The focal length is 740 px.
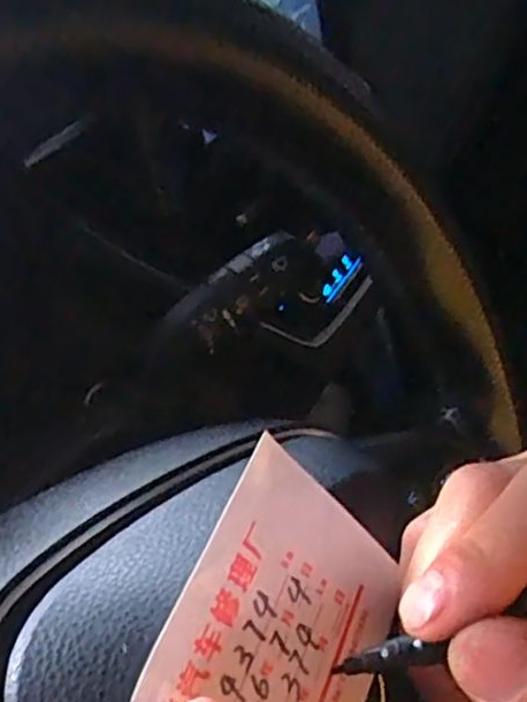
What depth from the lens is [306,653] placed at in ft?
0.56

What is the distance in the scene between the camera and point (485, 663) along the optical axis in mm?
146

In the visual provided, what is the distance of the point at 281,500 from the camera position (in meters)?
0.18

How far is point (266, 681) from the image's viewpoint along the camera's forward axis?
0.525 feet

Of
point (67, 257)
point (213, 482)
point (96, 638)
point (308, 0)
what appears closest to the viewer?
point (96, 638)

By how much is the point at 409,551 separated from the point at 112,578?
7.7 centimetres

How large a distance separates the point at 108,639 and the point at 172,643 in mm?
14

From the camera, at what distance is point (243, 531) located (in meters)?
0.17

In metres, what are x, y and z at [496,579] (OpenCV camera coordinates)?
(0.050, 0.049, 0.150)

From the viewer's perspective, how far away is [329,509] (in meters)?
0.19

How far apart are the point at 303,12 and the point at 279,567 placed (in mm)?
484

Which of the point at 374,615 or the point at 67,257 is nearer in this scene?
the point at 374,615

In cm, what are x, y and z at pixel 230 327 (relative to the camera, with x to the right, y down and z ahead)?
(-1.4, -0.9, 33.0)

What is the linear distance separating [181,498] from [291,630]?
0.154 ft

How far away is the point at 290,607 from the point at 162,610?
1.27 inches

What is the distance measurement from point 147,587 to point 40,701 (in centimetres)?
3.1

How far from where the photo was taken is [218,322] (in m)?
0.33

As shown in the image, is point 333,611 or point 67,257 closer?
point 333,611

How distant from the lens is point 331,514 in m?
0.19

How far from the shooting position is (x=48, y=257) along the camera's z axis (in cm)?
42.3

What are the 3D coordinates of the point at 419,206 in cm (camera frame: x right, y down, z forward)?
(5.8, -5.2, 27.7)

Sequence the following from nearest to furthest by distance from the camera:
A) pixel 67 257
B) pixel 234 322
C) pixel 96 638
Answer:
pixel 96 638 < pixel 234 322 < pixel 67 257

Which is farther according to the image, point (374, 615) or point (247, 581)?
point (374, 615)
